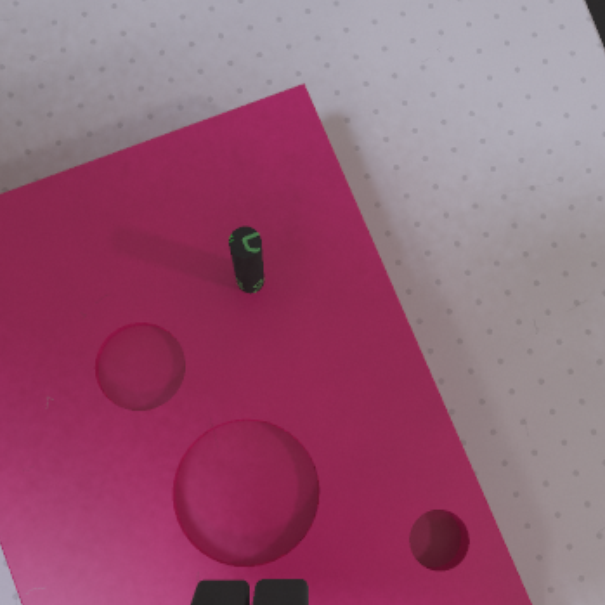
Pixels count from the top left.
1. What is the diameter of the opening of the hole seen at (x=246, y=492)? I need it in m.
0.036
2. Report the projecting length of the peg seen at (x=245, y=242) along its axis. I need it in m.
0.031
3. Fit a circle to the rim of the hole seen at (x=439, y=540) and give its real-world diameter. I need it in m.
0.015
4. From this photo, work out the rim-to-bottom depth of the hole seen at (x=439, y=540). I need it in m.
0.009
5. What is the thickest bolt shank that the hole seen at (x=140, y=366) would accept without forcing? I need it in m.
0.022
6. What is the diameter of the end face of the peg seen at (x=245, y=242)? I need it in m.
0.007
